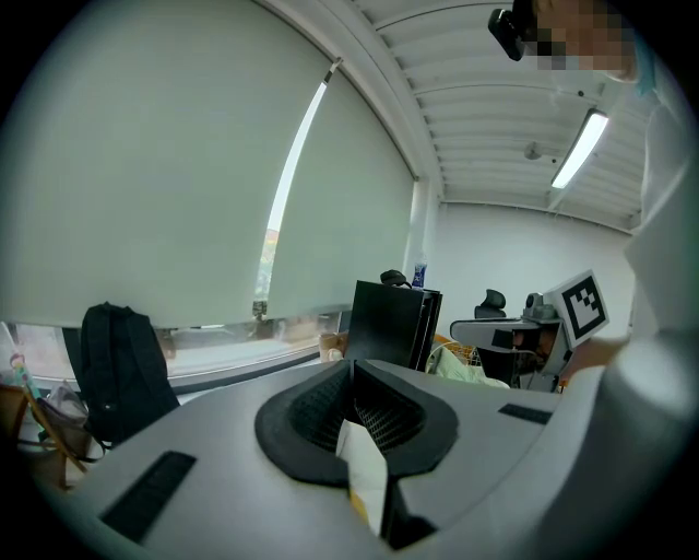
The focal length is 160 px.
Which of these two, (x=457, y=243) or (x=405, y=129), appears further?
(x=457, y=243)

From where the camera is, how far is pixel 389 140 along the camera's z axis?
1.413 metres

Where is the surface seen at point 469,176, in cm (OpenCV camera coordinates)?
(195.5, -167.4, 210.3)

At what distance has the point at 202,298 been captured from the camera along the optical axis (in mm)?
533

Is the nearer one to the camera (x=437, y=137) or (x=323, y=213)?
(x=323, y=213)

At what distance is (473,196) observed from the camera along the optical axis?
2.432 m

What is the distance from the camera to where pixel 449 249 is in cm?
270.0

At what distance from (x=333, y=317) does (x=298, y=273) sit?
798 millimetres

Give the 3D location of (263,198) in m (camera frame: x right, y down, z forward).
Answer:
(-0.395, -0.365, 0.660)

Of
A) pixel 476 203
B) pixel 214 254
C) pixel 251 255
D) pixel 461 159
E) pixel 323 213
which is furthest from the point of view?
pixel 476 203

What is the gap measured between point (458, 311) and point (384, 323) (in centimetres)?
249.0

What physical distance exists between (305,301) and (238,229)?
517 millimetres

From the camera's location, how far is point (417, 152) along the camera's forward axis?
5.449ft

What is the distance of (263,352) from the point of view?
986 mm

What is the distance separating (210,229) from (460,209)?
3.537 metres

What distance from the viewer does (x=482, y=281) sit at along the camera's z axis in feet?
7.803

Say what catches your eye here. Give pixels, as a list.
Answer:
- white strap (362, 469)

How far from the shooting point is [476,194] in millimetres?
2398
